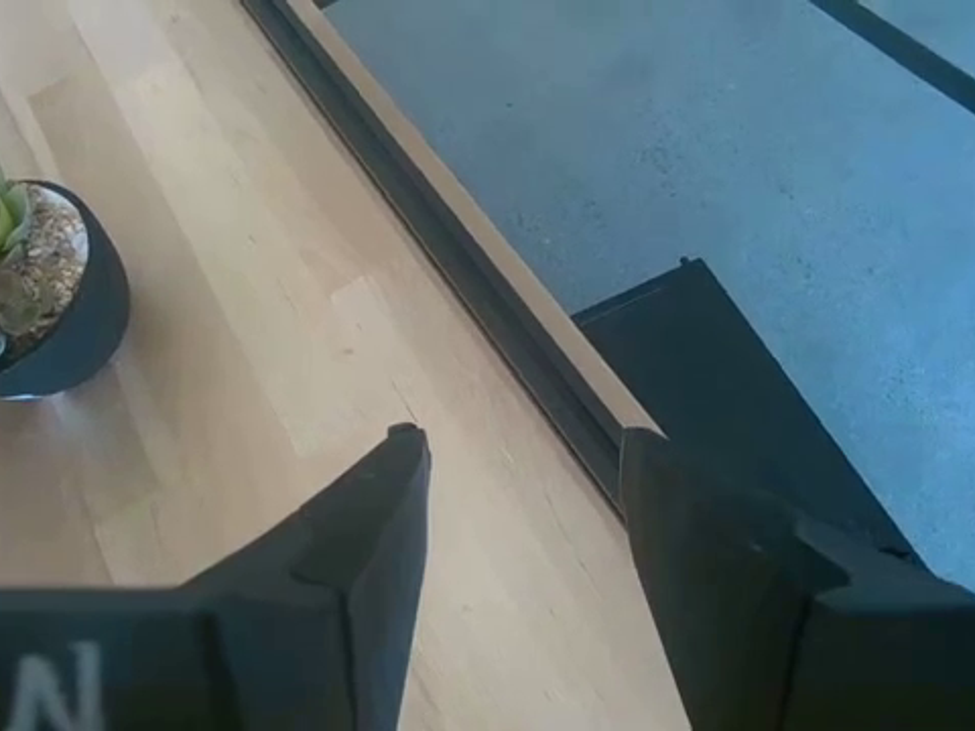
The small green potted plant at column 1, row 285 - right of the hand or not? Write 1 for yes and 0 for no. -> 0
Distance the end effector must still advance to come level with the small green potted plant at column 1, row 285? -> 16.1 cm
